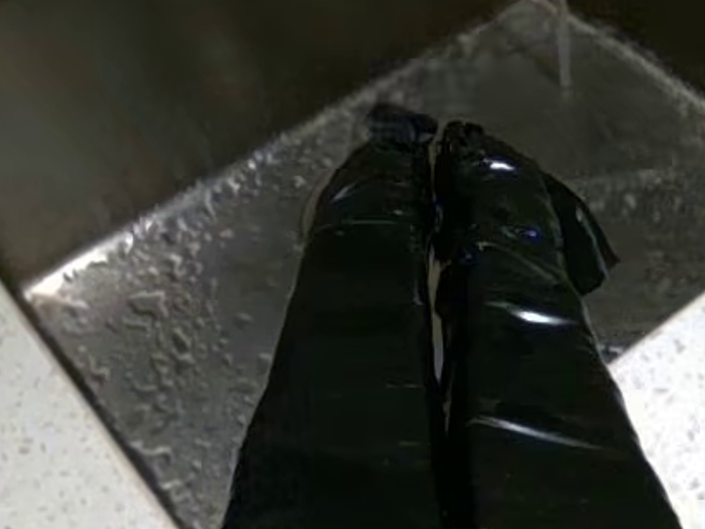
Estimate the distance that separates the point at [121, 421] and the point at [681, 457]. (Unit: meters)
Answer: 0.378 m.
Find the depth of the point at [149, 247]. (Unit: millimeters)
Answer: 753 mm.
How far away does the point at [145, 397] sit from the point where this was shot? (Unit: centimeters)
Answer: 67.9 cm.
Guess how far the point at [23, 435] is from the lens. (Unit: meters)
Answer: 0.415 m.
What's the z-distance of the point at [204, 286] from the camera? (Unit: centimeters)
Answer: 73.1 cm.
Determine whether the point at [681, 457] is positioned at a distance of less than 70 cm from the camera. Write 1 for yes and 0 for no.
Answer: 1
